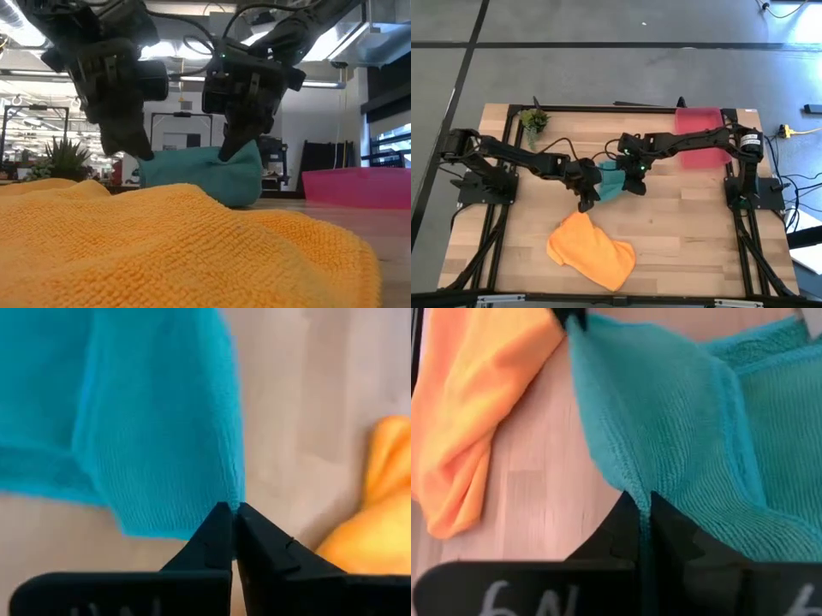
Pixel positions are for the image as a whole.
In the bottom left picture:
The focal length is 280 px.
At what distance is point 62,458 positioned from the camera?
0.449ft

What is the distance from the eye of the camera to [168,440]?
0.455 feet

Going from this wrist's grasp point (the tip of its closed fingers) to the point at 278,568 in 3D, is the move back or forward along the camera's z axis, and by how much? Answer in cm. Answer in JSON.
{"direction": "back", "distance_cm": 5.2}

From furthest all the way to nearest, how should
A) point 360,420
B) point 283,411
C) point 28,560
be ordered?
1. point 360,420
2. point 283,411
3. point 28,560

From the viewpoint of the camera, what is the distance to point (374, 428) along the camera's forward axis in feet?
0.771

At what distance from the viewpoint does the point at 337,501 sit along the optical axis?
0.687 ft

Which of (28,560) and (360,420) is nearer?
(28,560)

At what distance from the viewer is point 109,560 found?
139 millimetres

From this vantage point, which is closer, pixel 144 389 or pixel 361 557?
pixel 144 389

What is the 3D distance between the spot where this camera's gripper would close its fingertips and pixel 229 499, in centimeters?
0.9

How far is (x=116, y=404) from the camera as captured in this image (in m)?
0.146

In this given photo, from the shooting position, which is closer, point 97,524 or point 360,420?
point 97,524

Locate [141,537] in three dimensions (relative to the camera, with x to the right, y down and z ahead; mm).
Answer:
(-34, 40, 146)

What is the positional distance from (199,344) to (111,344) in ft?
0.167

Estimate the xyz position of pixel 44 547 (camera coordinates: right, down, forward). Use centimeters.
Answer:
(-7.6, 4.0, 12.9)

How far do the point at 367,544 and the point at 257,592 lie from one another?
14.8 cm

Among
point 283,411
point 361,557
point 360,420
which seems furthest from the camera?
point 360,420

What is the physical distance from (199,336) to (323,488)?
141 mm

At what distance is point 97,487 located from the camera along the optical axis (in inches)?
5.50

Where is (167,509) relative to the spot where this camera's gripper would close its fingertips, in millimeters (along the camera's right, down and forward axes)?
(-29, 3, 26)

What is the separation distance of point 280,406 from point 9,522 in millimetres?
178

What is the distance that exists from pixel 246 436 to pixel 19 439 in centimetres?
12.8

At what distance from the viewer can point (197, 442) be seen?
5.17 inches

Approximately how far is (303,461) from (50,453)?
0.163 metres

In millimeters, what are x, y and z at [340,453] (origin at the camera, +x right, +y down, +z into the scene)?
(108, -7, 220)

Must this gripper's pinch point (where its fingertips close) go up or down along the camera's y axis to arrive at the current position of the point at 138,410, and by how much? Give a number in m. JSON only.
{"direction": "up", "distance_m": 0.047}

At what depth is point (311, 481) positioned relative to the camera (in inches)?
7.97
